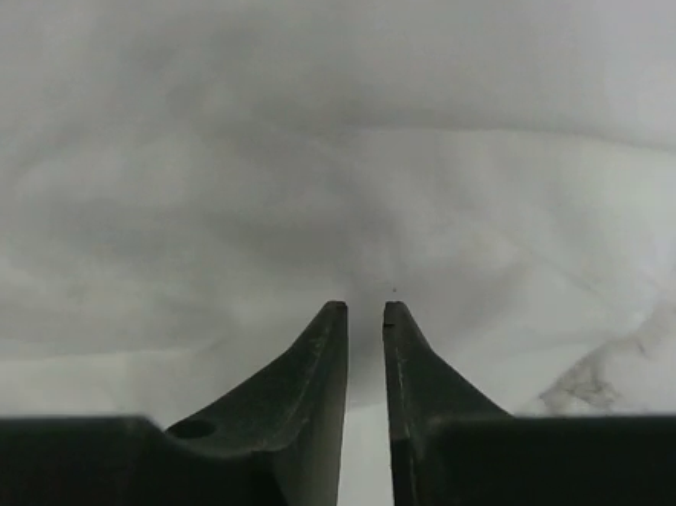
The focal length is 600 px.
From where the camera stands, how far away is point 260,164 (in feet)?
0.427

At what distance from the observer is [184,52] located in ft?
0.373

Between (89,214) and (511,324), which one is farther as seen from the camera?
(511,324)

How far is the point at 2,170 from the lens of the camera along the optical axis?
0.373 ft

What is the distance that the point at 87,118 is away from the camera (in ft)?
0.374

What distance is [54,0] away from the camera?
10.4 cm

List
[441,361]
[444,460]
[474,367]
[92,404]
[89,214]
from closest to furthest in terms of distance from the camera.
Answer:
[444,460], [441,361], [89,214], [92,404], [474,367]

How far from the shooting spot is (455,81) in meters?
0.127

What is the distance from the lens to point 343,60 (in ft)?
0.399

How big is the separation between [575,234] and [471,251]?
0.096 ft

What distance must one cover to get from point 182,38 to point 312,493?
8.2 cm

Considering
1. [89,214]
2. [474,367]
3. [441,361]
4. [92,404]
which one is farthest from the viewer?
[474,367]

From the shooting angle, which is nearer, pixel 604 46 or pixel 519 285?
pixel 604 46

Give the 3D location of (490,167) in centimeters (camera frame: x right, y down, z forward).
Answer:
(3.7, -2.1, 14.2)

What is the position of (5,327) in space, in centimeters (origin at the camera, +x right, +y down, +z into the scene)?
(-7.1, 1.6, 13.5)

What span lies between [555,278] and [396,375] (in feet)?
0.278

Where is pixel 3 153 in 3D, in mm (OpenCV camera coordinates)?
(-60, -18, 112)

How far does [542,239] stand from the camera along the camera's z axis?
0.154 m

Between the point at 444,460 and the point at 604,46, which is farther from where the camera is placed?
the point at 604,46

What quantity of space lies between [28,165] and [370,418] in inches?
4.66

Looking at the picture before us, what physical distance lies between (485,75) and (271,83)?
0.046 metres

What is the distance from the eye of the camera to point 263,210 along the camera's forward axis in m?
0.136

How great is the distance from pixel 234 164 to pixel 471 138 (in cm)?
5.5
